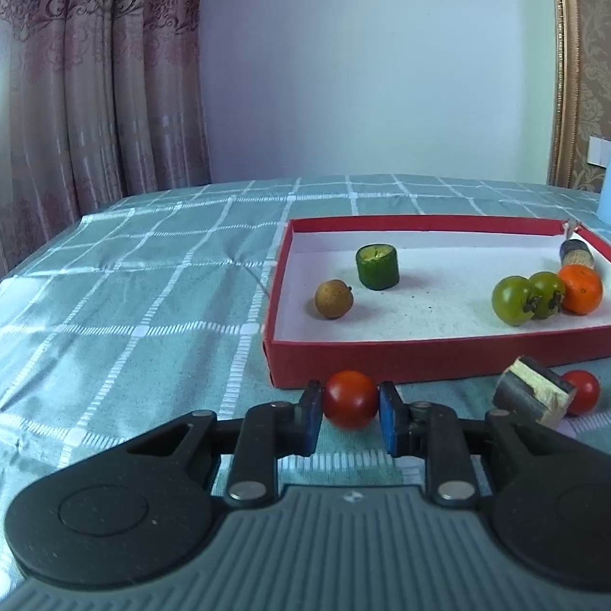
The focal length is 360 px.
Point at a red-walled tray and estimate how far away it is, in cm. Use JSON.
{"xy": [435, 326], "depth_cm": 24.0}
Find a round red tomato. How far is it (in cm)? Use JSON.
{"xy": [351, 397], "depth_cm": 14.1}
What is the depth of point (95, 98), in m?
0.612
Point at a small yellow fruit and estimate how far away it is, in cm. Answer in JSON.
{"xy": [334, 298], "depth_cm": 23.7}
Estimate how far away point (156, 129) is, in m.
0.972
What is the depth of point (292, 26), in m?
0.920
